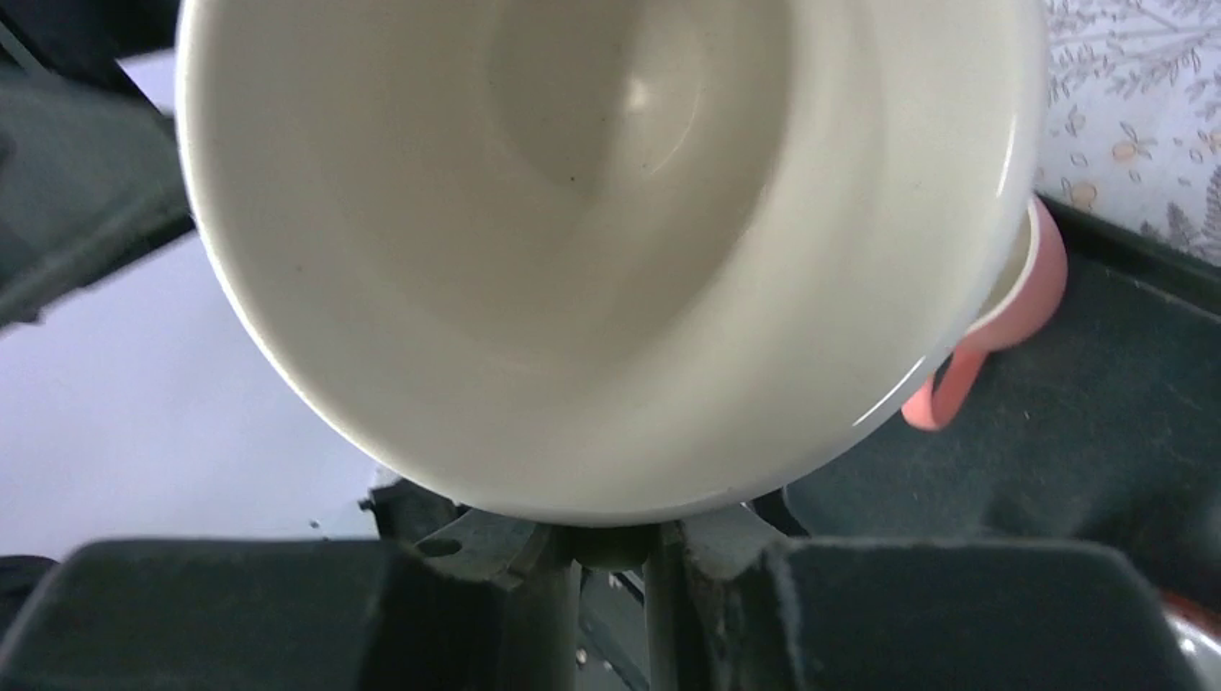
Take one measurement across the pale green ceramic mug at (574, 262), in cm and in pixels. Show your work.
Actual size ≈ 9.2 cm
Opposite edges: (212, 262), (1005, 262)
Size in pixels = 1005 - 212 = 793 px
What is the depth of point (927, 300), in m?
0.077
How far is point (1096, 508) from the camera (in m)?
0.290
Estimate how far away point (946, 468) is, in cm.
33.9
